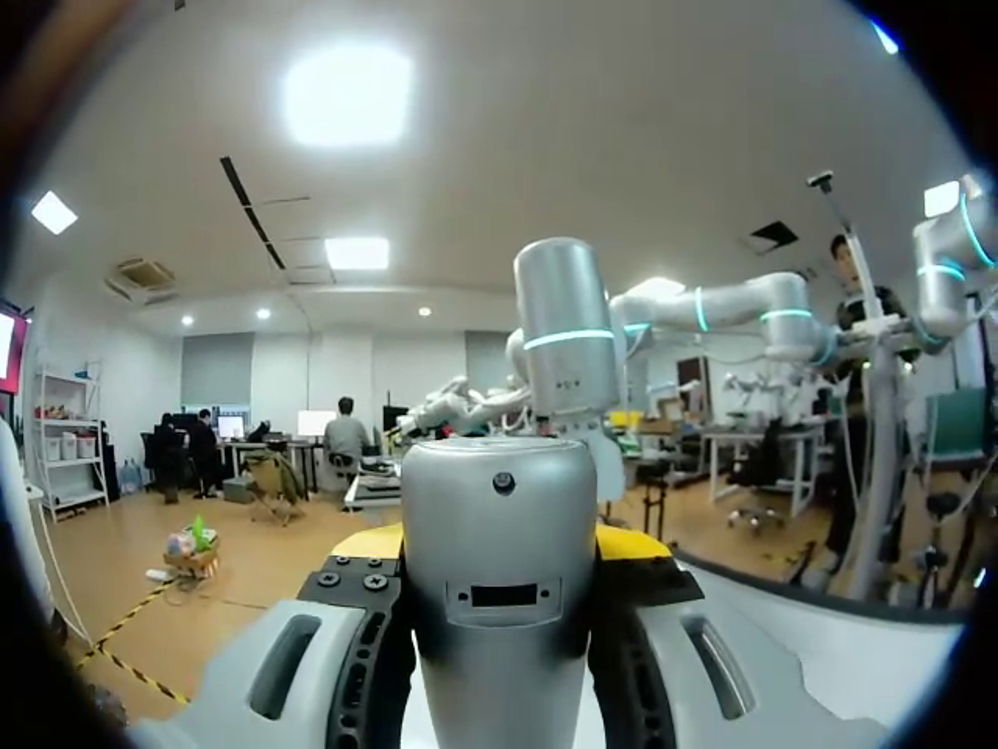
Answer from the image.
how wide would u say the grey cylinder at (559, 281) is
Answer in inches. 3.5
